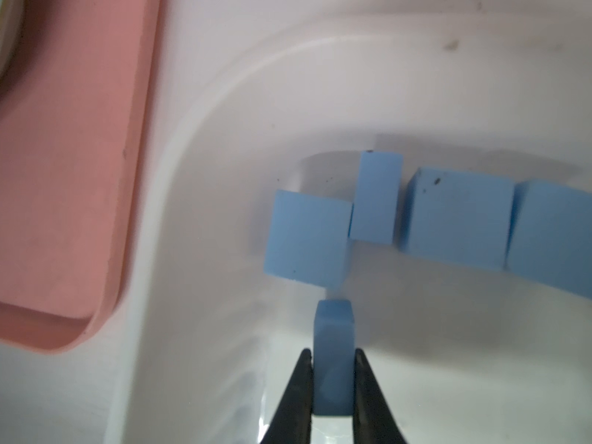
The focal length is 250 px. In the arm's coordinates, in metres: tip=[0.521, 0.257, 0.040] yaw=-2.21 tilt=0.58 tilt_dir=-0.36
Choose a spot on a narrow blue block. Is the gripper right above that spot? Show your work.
Narrow blue block: at (334, 330)
Spot straight below the gripper: (333, 361)
Gap right in the picture ~ 0.001 m
Gap up in the picture ~ 0.013 m
Picture right, in the arm's axes = (cos(yaw), sin(yaw)) = (cos(-2.21), sin(-2.21)) = (-0.597, -0.803)
Picture up, in the arm's axes = (-sin(yaw), cos(yaw)) = (0.803, -0.597)
Move = gap right * picture right + gap up * picture up = 0.001 * (-0.597, -0.803) + 0.013 * (0.803, -0.597) = (0.010, -0.009) m
Goal = tip + move = (0.521, 0.257) + (0.010, -0.009) = (0.531, 0.248) m
Distance to move = sqrt(0.010**2 + (-0.009)**2) = 0.013 m
Lined up (within 0.02 m)? 0.013 < 0.02, so yes
